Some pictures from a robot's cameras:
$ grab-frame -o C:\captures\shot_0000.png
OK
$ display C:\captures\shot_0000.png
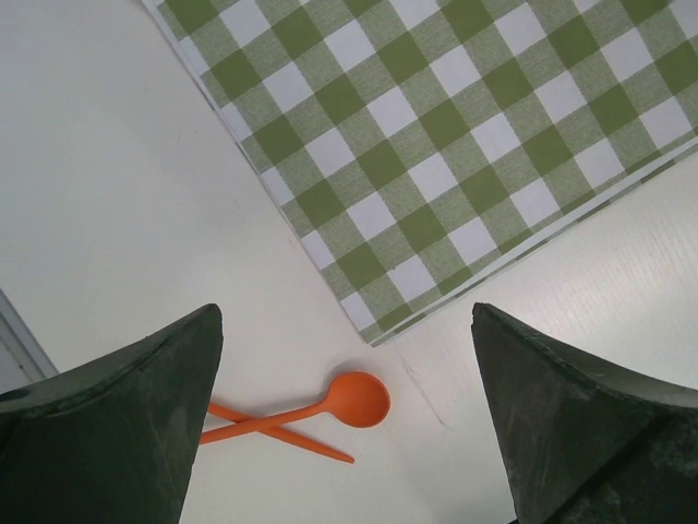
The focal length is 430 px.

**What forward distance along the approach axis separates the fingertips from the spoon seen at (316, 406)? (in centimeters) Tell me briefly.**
About 3.1 cm, forward only.

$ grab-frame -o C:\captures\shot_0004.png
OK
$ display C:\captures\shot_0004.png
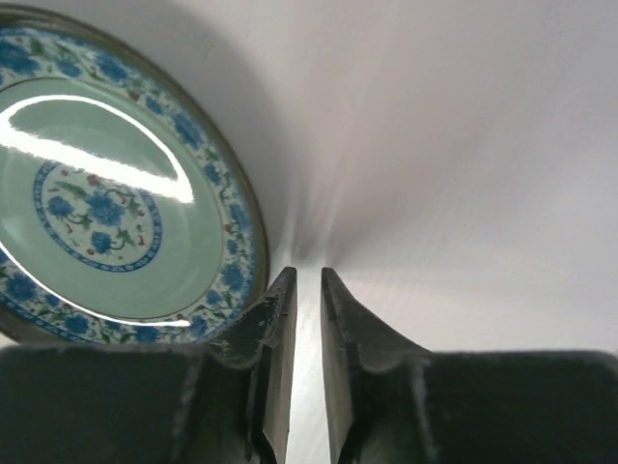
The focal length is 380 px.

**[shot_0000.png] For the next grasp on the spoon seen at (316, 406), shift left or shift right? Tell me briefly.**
The spoon seen at (316, 406)? left.

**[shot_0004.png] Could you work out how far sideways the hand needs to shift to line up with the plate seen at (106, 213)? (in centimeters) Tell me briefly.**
Close to 8.1 cm to the left.

